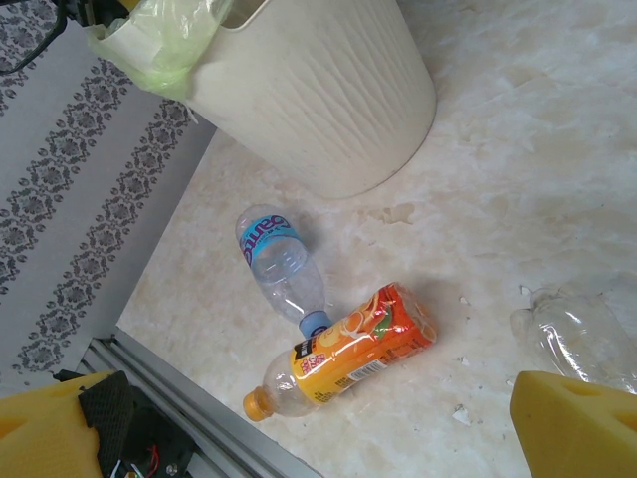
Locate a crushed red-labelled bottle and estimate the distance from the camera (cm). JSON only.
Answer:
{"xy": [582, 343], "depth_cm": 27.3}

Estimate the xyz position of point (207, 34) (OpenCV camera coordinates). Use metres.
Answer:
(-0.082, -0.153, 0.285)

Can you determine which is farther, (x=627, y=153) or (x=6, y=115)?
(x=6, y=115)

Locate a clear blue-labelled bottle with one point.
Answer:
[274, 262]

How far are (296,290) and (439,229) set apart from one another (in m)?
0.162

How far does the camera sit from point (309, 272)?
431mm

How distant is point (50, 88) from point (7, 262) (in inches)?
12.07

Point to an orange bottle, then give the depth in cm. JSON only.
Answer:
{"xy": [348, 350], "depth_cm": 33.6}

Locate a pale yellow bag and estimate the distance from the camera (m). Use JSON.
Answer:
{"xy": [160, 50], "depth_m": 0.291}

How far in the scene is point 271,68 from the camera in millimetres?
323

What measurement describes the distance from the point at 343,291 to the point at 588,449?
0.375 metres

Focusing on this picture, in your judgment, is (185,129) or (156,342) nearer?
(156,342)

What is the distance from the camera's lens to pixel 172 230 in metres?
0.758

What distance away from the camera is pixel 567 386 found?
0.080 m

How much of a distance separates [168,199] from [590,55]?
29.77 inches

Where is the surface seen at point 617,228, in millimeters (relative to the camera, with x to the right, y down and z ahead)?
(235, -12, 304)

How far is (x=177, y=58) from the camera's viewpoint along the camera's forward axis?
0.300 m

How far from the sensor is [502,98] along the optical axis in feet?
1.388

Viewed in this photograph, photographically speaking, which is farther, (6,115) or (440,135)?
(6,115)

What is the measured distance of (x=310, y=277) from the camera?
0.427 m

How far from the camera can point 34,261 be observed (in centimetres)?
68.1
